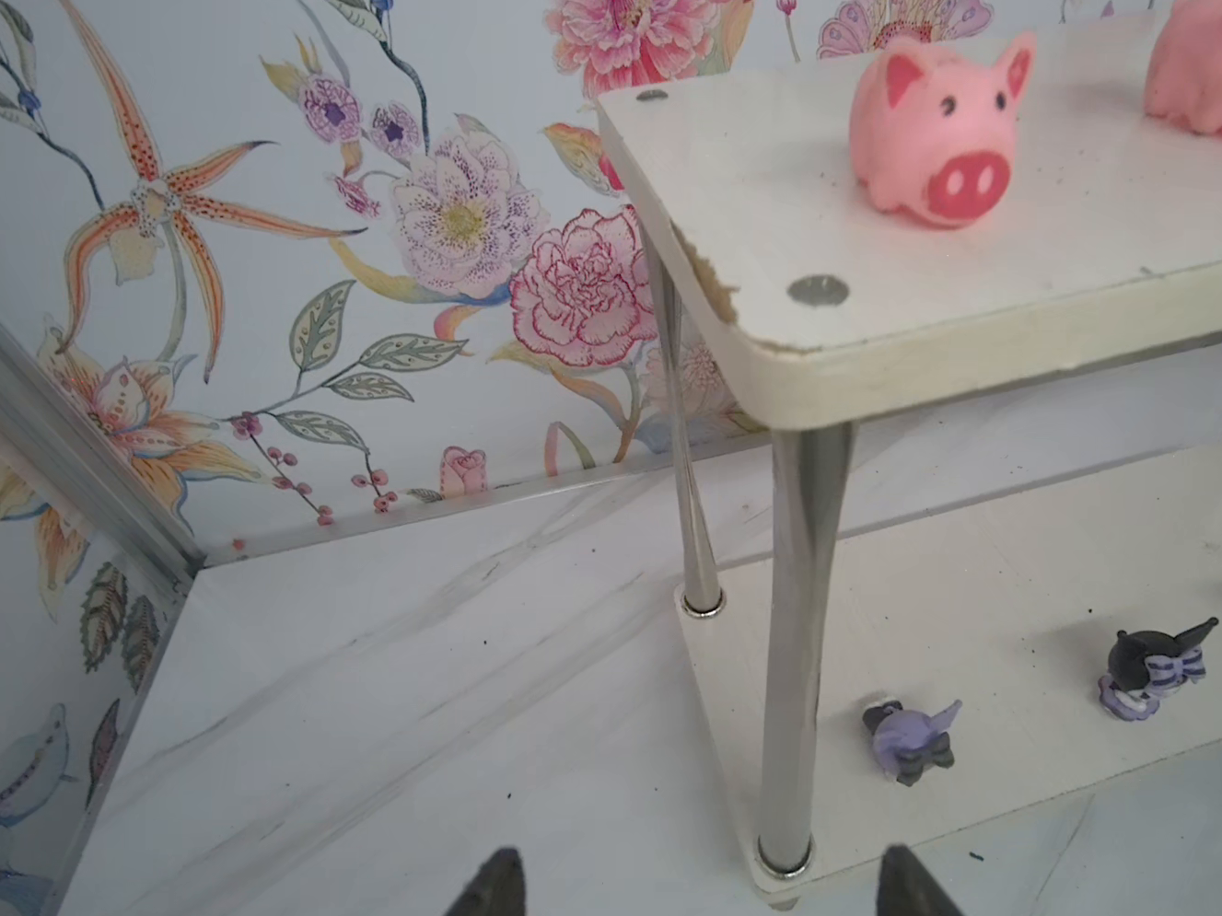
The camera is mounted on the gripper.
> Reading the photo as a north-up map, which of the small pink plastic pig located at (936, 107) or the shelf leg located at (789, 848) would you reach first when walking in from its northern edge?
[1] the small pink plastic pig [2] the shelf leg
1
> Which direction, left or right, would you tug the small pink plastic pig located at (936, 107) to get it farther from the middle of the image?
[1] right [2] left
1
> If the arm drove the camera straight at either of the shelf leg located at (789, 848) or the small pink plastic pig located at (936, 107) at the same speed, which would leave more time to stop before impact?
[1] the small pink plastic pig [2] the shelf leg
2
